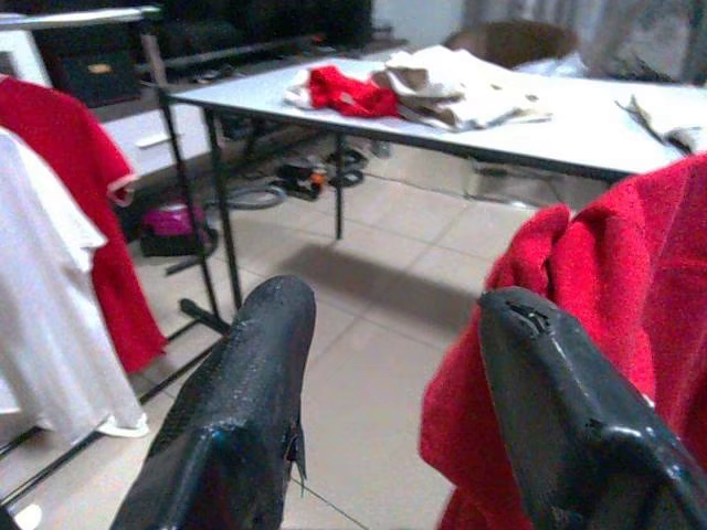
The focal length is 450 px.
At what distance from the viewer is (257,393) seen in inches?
2.41

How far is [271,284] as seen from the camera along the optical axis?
92mm

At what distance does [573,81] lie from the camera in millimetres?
1143

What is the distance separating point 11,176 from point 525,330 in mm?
882

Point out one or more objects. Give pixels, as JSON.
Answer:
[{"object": "red shirt", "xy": [619, 286]}]

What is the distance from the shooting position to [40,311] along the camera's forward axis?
84.4 centimetres

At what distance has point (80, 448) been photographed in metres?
1.00

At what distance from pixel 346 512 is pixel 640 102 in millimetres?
999

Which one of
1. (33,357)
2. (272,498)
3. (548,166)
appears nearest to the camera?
(272,498)

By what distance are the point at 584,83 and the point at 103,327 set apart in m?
1.26

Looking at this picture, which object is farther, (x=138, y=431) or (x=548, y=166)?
(x=138, y=431)

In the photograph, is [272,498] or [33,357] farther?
[33,357]

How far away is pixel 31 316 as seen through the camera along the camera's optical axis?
2.765ft

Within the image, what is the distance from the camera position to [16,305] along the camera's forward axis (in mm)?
823

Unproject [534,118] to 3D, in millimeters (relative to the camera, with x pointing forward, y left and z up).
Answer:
(861, -343, 282)

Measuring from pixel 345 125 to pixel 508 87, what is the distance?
36.8cm

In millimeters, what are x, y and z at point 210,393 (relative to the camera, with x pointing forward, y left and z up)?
(61, 20, -18)

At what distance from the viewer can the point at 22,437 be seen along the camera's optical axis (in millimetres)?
1029
